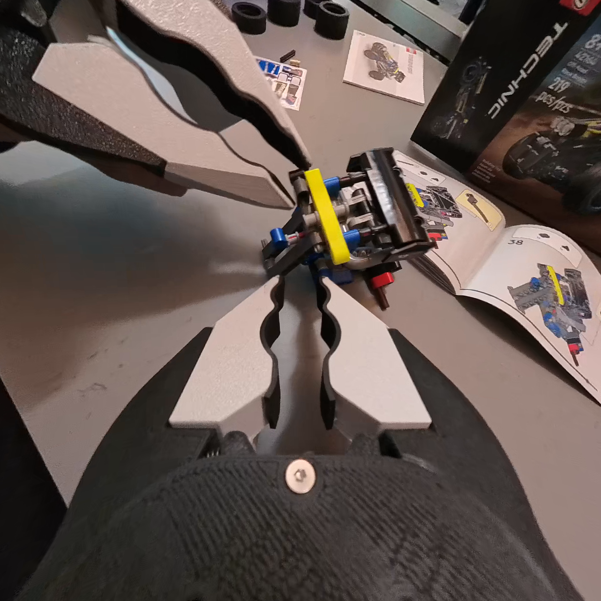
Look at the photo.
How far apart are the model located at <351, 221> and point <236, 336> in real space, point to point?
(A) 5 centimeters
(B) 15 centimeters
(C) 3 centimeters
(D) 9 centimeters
D
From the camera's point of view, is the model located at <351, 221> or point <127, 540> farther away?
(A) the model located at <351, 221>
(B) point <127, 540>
A
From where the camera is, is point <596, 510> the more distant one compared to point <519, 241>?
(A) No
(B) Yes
A
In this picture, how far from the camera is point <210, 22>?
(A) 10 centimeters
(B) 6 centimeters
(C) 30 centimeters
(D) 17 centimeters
A
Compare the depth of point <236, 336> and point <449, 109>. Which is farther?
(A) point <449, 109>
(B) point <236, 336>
A
